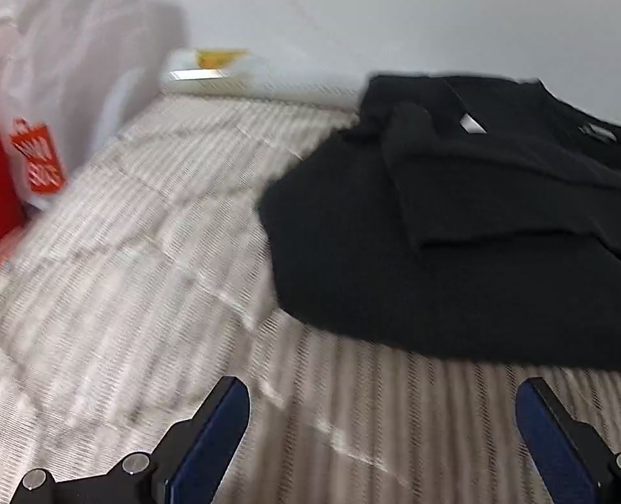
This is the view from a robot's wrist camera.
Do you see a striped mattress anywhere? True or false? True
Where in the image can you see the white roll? (235, 78)
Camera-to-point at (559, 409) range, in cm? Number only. 7.9
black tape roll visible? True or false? False
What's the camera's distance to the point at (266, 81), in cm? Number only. 34.3
